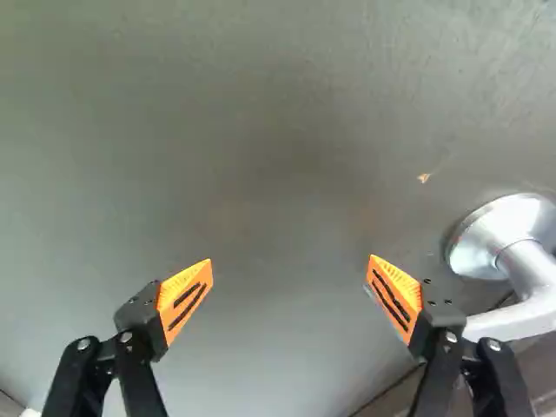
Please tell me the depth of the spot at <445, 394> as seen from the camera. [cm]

~8.1 centimeters

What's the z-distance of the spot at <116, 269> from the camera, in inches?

~8.6 inches

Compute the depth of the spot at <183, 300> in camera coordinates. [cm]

~14.2 centimeters

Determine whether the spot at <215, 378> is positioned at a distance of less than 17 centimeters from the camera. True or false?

False

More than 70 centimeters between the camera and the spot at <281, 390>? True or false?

False

